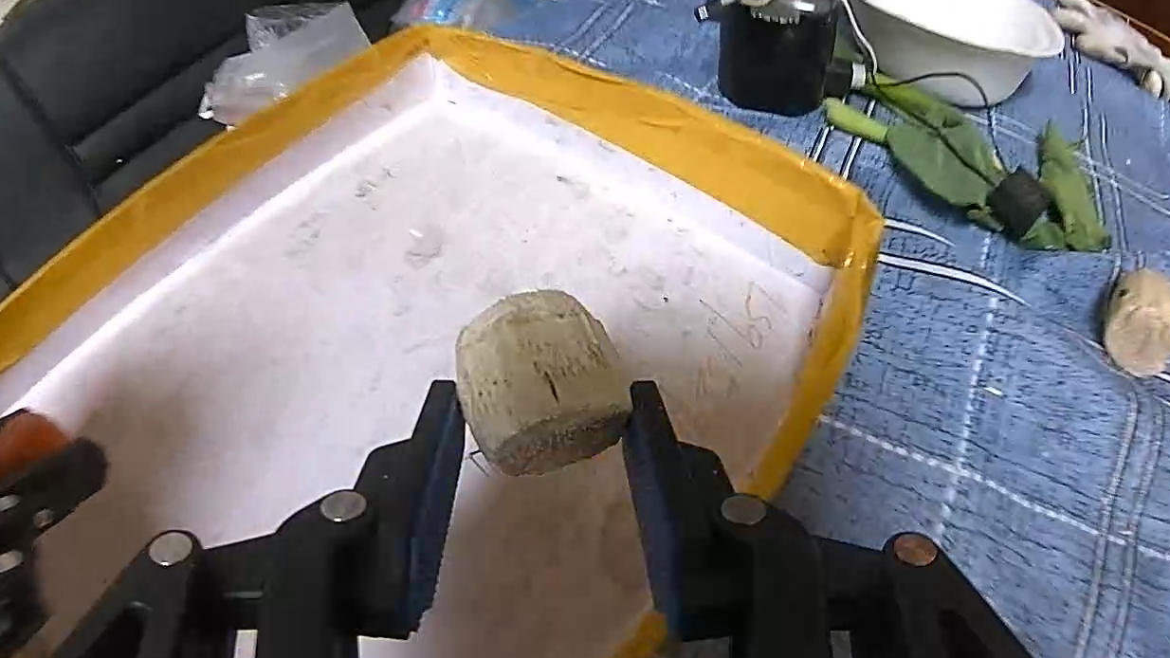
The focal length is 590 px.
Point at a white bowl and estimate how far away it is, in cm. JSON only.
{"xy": [941, 17], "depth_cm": 27.8}
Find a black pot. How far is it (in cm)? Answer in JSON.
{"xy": [779, 45], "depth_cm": 23.6}
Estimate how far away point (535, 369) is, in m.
0.106
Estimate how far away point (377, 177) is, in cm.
25.2
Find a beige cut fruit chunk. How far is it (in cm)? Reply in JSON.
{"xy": [542, 377], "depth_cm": 10.5}
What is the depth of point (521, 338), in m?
0.110
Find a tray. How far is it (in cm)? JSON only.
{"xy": [319, 292], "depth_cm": 21.0}
